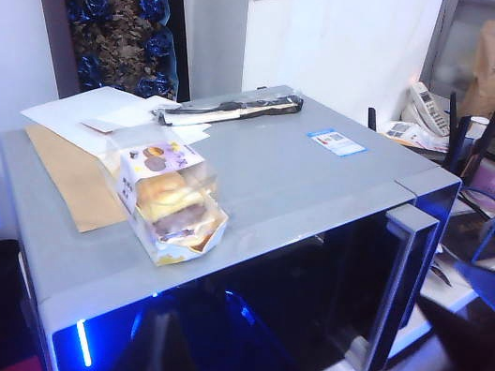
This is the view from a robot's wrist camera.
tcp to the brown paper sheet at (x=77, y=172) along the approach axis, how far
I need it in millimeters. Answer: 312
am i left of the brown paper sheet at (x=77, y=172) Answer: No.
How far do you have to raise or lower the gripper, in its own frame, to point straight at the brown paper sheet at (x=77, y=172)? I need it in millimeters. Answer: down 160
